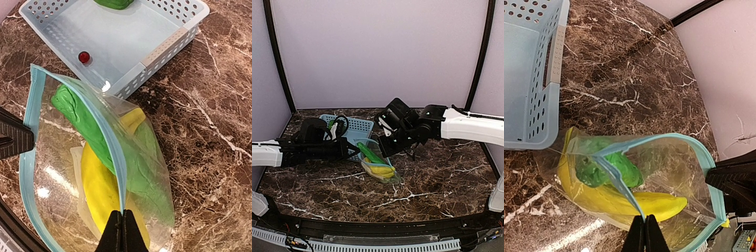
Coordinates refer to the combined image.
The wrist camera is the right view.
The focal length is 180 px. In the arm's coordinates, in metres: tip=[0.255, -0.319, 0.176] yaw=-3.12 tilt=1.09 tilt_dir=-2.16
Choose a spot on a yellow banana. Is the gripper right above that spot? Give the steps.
Yellow banana: at (655, 203)
Where the gripper would land: (549, 203)
Gap right in the image ≈ 0.073 m
Gap up in the image ≈ 0.007 m
Image right, in the arm's axes = (cos(yaw), sin(yaw)) = (cos(-3.12), sin(-3.12)) = (-1.000, -0.022)
Image up, in the arm's axes = (-sin(yaw), cos(yaw)) = (0.022, -1.000)
Move = gap right · image right + gap up · image up = 0.073 · (-1.000, -0.022) + 0.007 · (0.022, -1.000) = (-0.073, -0.009) m
Goal = tip + move = (0.255, -0.319) + (-0.073, -0.009) = (0.182, -0.328) m
Length of the move = √((-0.073)² + (-0.009)²) = 0.074 m
Lined up (within 0.02 m)? 0.074 ≥ 0.02, so no
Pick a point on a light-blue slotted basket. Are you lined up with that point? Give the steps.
Light-blue slotted basket: at (508, 79)
Where the gripper would land: (549, 203)
Gap right in the image ≈ -0.089 m
Gap up in the image ≈ 0.147 m
Image right, in the arm's axes = (cos(yaw), sin(yaw)) = (cos(-3.12), sin(-3.12)) = (-1.000, -0.022)
Image up, in the arm's axes = (-sin(yaw), cos(yaw)) = (0.022, -1.000)
Move = gap right · image right + gap up · image up = -0.089 · (-1.000, -0.022) + 0.147 · (0.022, -1.000) = (0.092, -0.145) m
Goal = tip + move = (0.255, -0.319) + (0.092, -0.145) = (0.347, -0.464) m
Length of the move = √(0.092² + (-0.145)²) = 0.172 m
Lined up (within 0.02 m)? 0.172 ≥ 0.02, so no
